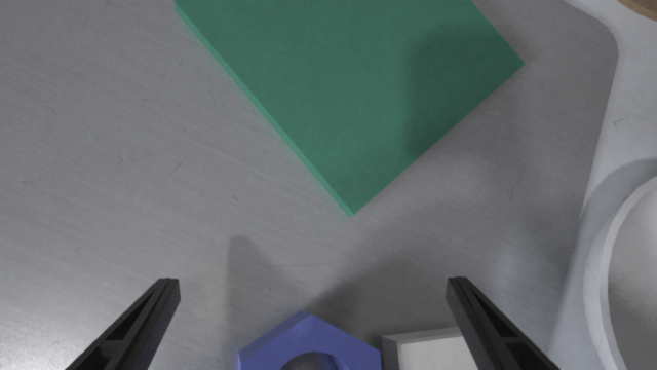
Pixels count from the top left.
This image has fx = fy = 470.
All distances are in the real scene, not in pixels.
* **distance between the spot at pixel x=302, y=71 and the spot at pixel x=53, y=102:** 3in
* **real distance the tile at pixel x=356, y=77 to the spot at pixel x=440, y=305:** 3in
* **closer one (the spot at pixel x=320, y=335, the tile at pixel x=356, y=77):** the spot at pixel x=320, y=335
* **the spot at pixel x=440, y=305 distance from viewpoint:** 6in
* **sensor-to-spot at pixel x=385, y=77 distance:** 6in
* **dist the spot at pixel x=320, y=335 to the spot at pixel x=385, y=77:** 4in
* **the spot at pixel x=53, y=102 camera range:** 6in
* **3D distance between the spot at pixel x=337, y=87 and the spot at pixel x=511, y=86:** 3in
